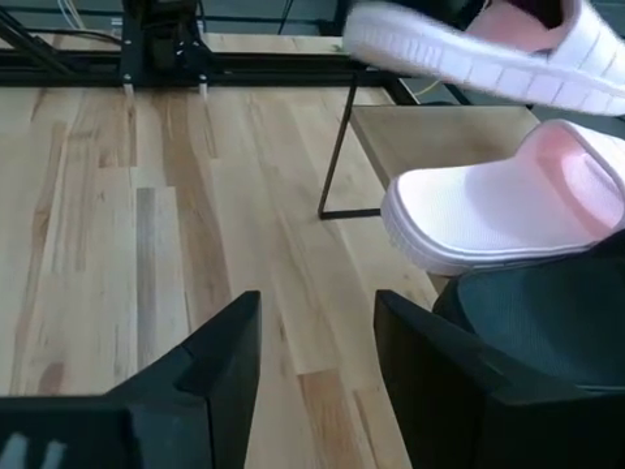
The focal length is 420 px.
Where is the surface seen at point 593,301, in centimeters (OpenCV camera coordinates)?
(15.2, 3.7, 23.8)

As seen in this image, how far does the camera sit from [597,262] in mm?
259

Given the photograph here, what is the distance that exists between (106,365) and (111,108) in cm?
37.3

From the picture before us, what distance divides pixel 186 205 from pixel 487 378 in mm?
442

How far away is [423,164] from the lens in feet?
1.13

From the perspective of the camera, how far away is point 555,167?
32.0 centimetres

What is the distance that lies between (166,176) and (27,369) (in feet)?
0.83

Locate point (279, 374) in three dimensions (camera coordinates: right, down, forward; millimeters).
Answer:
(-29, 120, 361)

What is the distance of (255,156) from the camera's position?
0.55m

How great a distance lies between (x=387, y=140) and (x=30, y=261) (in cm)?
34.9

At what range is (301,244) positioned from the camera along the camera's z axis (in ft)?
1.52

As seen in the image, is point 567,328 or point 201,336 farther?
point 567,328

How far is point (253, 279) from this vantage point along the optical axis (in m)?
0.42

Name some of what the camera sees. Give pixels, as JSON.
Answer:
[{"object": "held slide", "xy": [499, 52]}]

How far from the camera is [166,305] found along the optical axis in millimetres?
382

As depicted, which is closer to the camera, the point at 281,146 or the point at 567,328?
the point at 567,328

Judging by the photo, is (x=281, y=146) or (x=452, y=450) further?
(x=281, y=146)

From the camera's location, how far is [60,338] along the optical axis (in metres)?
0.34
